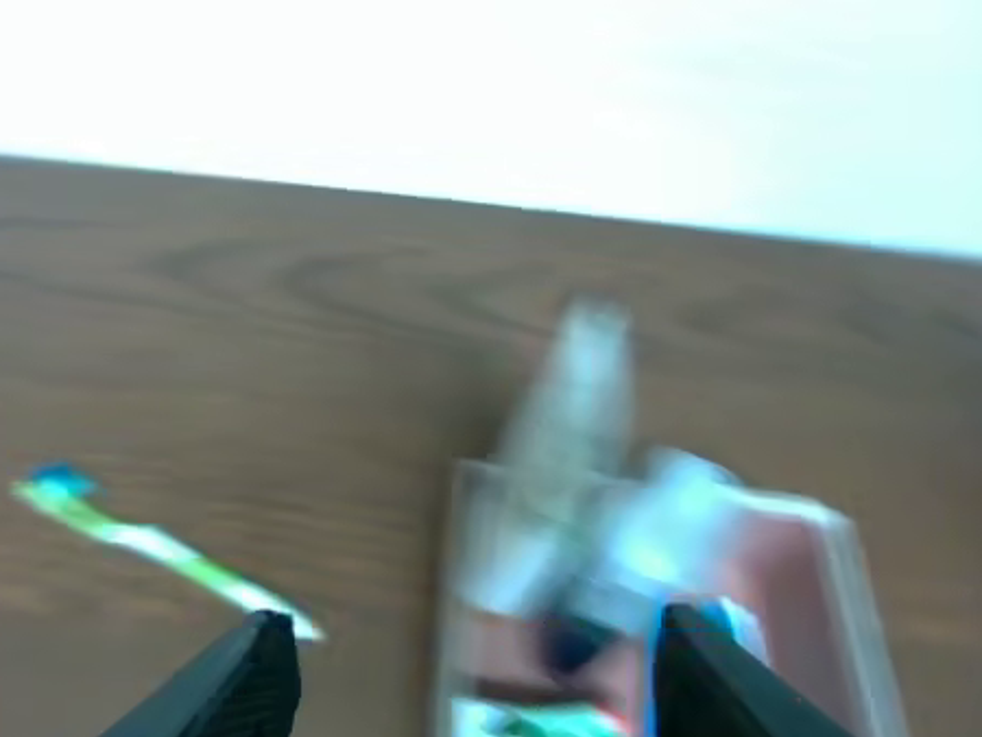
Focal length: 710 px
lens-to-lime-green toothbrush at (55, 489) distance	409 mm
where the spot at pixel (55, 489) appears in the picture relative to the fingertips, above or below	above
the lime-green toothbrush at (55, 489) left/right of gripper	left
